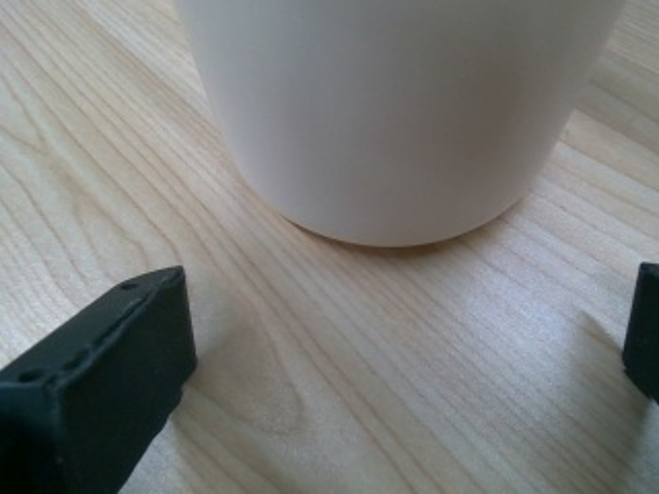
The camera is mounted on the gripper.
Is it the case that the surface at x=367, y=126 is closer to the camera than the surface at x=13, y=270? Answer yes or no.
Answer: yes
Now find how far the surface at x=528, y=91 is from the surface at x=42, y=66. Use inches.
Answer: 5.7
Estimate the camera's range to the surface at x=196, y=404. Use inches.
Answer: 3.8
In three-dimensional space, how far apart are the surface at x=367, y=126 and the surface at x=196, y=404? Use inches.
Answer: 2.6
The surface at x=587, y=192 and the surface at x=528, y=91: which is further from the camera?
Answer: surface at x=587, y=192
camera to the surface at x=106, y=56 distance pls
Use inches.
Answer: 5.7
How far is the surface at x=42, y=66 from where the picture was taken? Use inches.
Answer: 5.7
Checking: how far is the surface at x=587, y=192 from the surface at x=13, y=270? Use inches.
Answer: 5.7
